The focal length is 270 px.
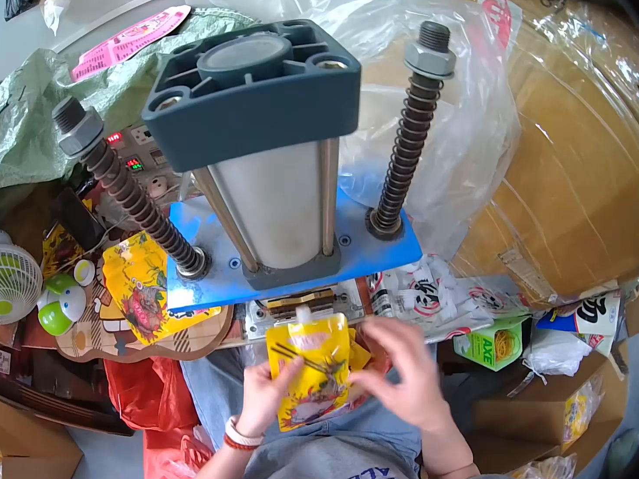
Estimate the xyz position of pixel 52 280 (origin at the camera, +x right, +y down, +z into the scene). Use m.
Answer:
(-0.638, 0.102, 0.392)

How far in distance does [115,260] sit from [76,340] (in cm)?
25.9

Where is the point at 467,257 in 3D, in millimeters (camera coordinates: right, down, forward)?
(208, 25, 331)

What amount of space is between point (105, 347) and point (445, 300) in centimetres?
66.9

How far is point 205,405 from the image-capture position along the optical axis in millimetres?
414

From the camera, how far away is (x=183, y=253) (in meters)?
0.197

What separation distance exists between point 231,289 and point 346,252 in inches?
4.13

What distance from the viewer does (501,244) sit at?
266 millimetres

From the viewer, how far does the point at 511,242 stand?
0.248 meters

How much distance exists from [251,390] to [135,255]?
0.322m

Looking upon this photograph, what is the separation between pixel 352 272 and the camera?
226 millimetres

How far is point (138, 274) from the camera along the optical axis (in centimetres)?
39.9

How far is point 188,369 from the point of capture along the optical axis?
44.6 cm

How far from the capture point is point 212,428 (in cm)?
40.5

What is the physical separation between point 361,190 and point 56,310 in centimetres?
68.6

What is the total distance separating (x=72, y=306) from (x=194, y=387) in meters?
0.342

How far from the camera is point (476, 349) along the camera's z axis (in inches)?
17.27

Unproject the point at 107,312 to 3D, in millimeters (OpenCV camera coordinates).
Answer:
(-443, 159, 418)
